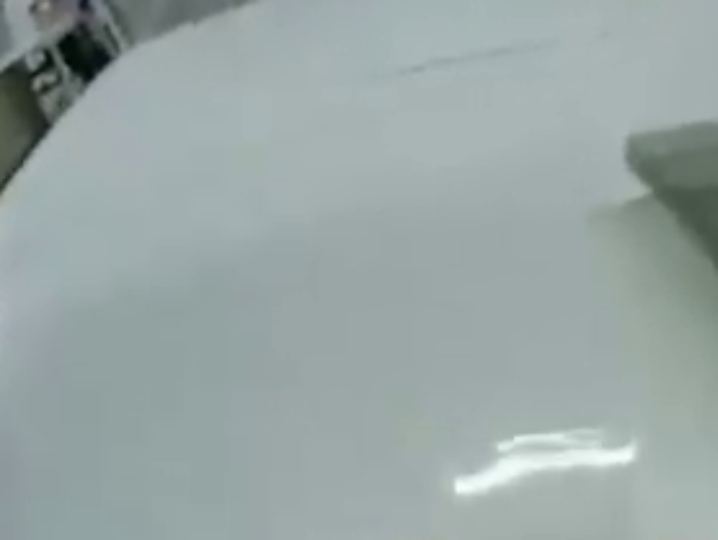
Is the surface at (533, 228) further back in the scene than the surface at (145, 29)?
(1) No
(2) Yes
Answer: 1
Which of the surface at (220, 130) or the surface at (473, 311) is the shorter distance from the camera?
(1) the surface at (473, 311)
(2) the surface at (220, 130)
Answer: 1
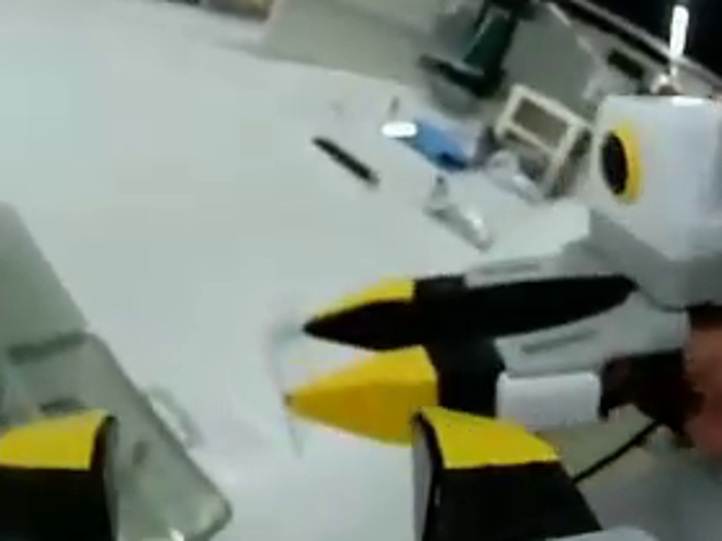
Is the surface at (317, 22) further back in the scene than the surface at (265, 374)?
(1) Yes
(2) No
Answer: 1
Which of the surface at (190, 138) or the surface at (239, 438) is the shorter distance from the camera?
(1) the surface at (190, 138)
(2) the surface at (239, 438)
Answer: 2
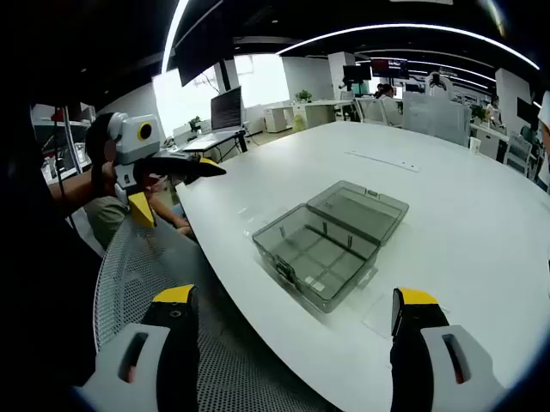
Is the surface at (308, 338) further back in the scene than the surface at (320, 64)?
(1) Yes
(2) No
Answer: 2
Which of the surface at (364, 331) or the surface at (428, 167) is the shorter distance from the camera?
(1) the surface at (364, 331)
(2) the surface at (428, 167)
Answer: 1
